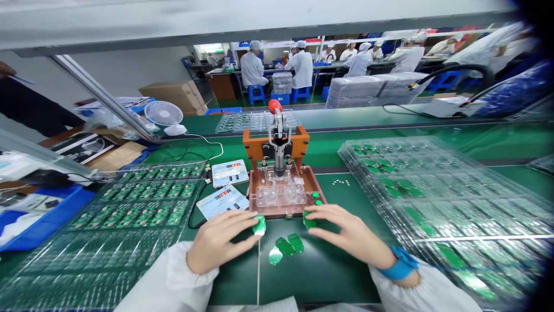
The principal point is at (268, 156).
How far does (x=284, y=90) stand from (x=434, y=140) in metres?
2.987

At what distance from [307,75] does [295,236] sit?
3.484m

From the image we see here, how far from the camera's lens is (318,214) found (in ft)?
0.882

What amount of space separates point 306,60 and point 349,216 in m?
3.321

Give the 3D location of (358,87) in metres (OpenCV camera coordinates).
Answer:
(1.102, -1.123, 1.667)

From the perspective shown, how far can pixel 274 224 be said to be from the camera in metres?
0.393

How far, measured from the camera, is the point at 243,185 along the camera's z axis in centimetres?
47.2

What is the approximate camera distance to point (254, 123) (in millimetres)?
830

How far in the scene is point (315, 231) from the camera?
0.259 meters

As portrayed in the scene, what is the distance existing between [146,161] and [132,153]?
0.298ft

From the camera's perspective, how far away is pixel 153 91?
160.2 centimetres

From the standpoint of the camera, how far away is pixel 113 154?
64.1 centimetres

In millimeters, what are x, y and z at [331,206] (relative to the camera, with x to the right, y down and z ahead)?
(133, 144, 289)

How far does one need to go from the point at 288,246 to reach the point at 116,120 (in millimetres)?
1036

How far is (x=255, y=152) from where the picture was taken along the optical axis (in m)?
0.275

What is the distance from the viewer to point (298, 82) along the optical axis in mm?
2911

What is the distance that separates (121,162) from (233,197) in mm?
669

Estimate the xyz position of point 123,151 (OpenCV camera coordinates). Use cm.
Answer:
(-73.3, -3.0, 67.9)
